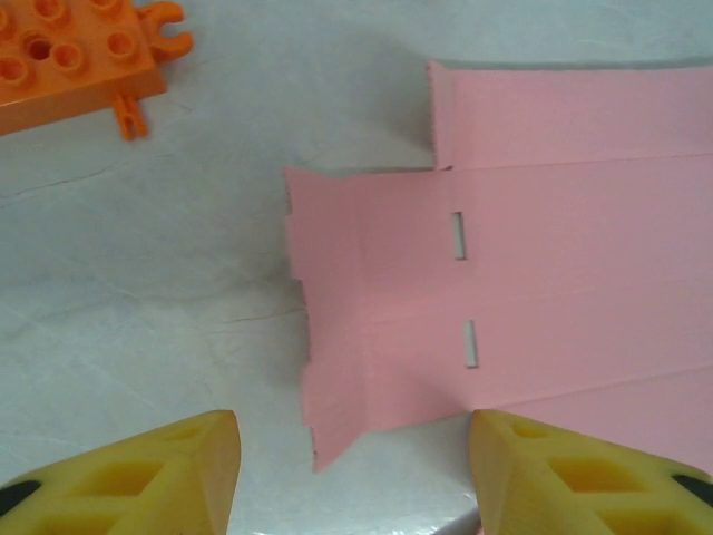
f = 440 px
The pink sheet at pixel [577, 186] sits sixteen centimetres from the gripper's fingertips.
